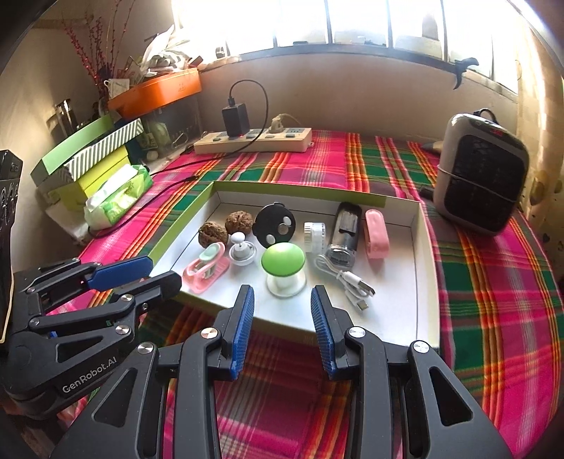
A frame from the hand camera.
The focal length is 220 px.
Q1. If the items were listed from top to bottom as they appear in the image, would the pink clip at (210, 265) come after the power strip at (292, 139)?
A1. Yes

Q2. If the photo were rotated 90 degrees clockwise, which would be further left: the power strip at (292, 139) or the pink clip at (210, 265)?
A2. The pink clip

Q3. Which of the image's two halves, right or left, should you print if you want the part of the shallow white tray at (402, 313) out of the print?
A3. Left

